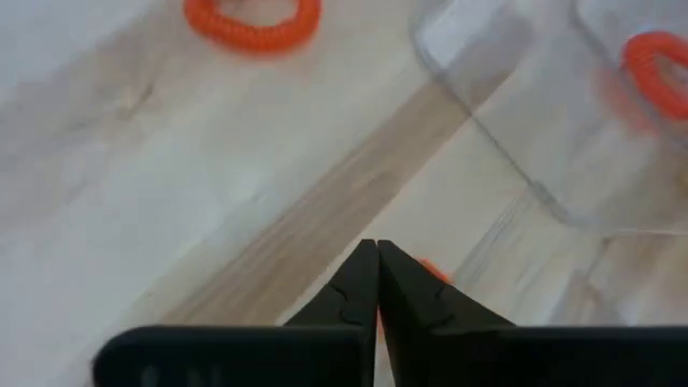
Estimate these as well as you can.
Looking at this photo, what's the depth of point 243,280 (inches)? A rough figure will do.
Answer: 5 inches or so.
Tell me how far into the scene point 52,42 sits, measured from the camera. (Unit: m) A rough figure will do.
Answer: It's 0.13 metres away.
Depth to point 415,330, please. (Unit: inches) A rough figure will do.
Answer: About 3 inches from the camera.
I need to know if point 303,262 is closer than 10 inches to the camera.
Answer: Yes
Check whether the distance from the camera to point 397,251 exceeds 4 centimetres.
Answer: Yes
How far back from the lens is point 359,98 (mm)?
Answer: Close to 159 millimetres.
